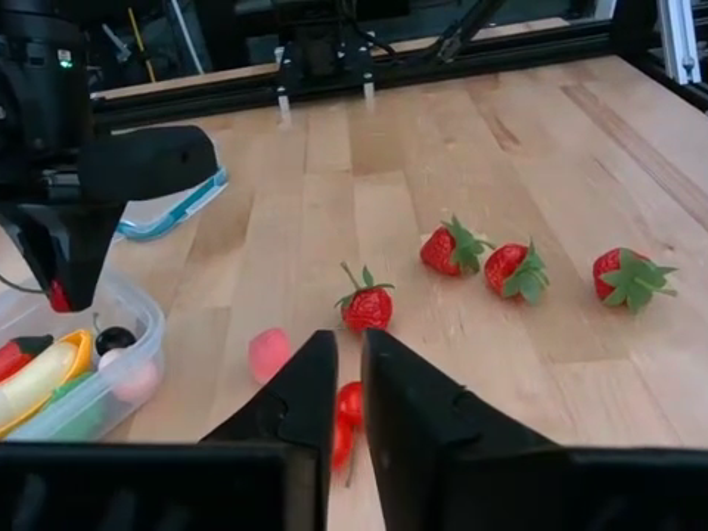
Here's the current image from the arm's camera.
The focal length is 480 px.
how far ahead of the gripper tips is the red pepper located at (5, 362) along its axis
Around 158 mm forward.
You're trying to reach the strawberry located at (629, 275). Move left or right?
right
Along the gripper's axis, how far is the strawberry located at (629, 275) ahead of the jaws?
Close to 155 mm.
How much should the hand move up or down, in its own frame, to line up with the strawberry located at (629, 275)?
In the gripper's own frame, the vertical correction needed to align with the strawberry located at (629, 275) is 38 mm down.
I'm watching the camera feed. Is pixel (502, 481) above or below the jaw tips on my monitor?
Pixel (502, 481) appears below the jaw tips in the image.
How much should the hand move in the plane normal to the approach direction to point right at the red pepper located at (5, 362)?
It's 196 mm to the left and 97 mm down in the gripper's frame.
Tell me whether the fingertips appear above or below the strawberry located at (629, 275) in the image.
In the image, the fingertips are below the strawberry located at (629, 275).
